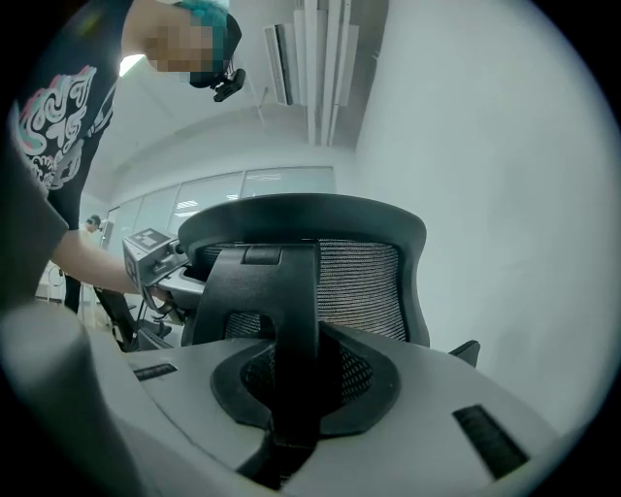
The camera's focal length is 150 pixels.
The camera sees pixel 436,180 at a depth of 46cm.
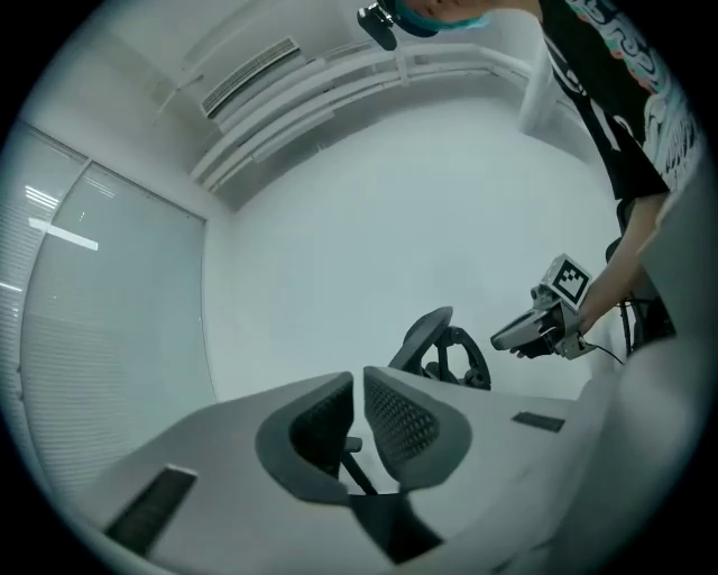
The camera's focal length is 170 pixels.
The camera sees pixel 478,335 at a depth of 66cm.
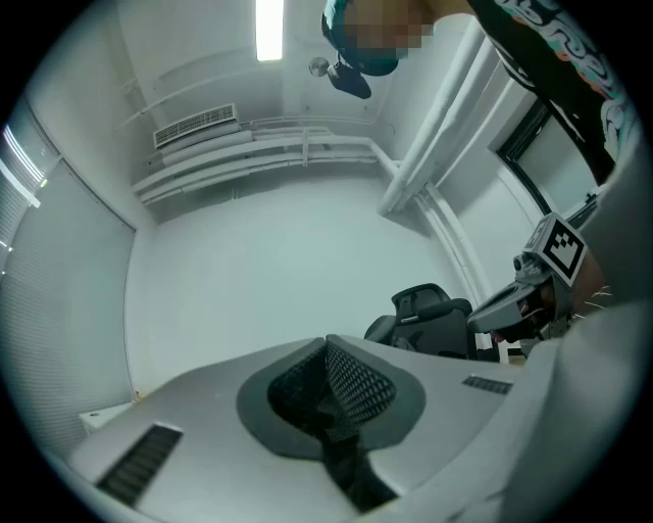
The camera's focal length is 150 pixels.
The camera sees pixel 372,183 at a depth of 191cm.
